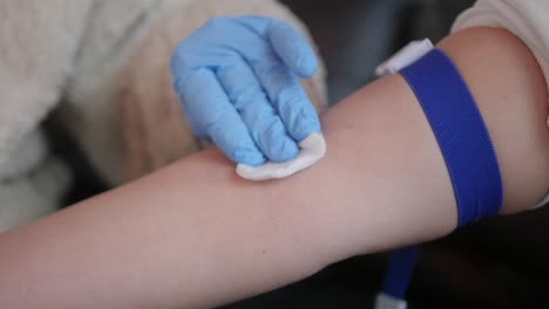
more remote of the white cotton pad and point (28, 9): point (28, 9)
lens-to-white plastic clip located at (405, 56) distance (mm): 616
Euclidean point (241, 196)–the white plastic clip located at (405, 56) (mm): 144
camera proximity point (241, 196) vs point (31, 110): point (241, 196)
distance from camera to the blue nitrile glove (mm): 619
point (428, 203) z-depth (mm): 563
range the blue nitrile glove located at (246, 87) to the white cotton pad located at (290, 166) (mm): 86
